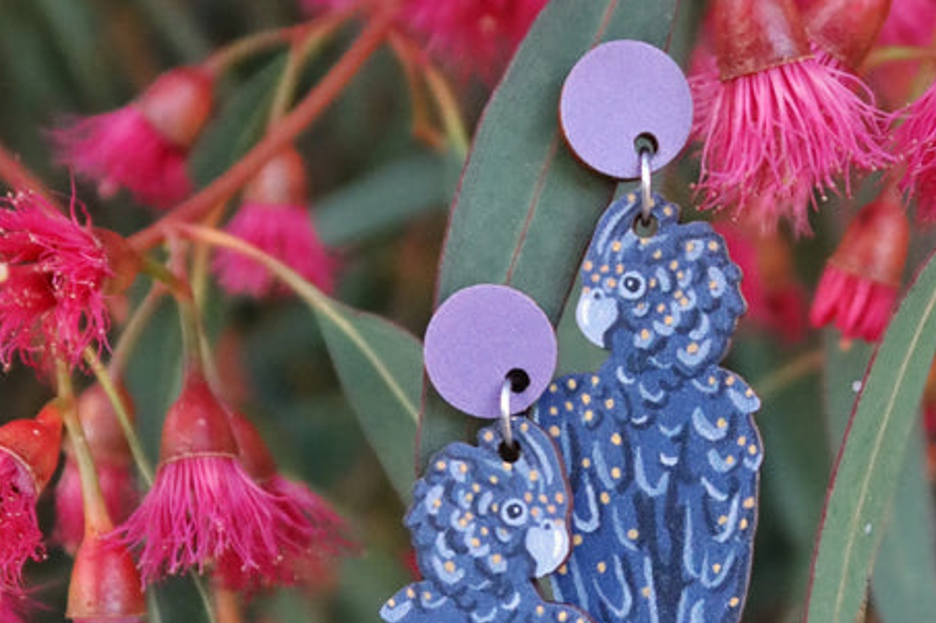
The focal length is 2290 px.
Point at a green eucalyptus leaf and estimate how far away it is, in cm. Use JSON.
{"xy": [918, 597], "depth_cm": 21.1}
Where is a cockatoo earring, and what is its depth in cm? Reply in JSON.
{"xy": [653, 464], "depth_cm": 17.4}
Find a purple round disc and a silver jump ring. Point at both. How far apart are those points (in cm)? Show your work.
Purple round disc: pixel (626, 106), depth: about 17.1 cm
Silver jump ring: pixel (506, 414), depth: about 17.0 cm
Gap across the image: about 2.5 cm
Depth gap = 17.1 - 17.0 = 0.1 cm
Straight-line distance = sqrt(gap across the image^2 + depth gap^2) = sqrt(2.5^2 + 0.1^2) = 2.5 cm
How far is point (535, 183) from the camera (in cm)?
17.3
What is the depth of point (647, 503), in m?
0.17
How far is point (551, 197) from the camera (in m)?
0.17
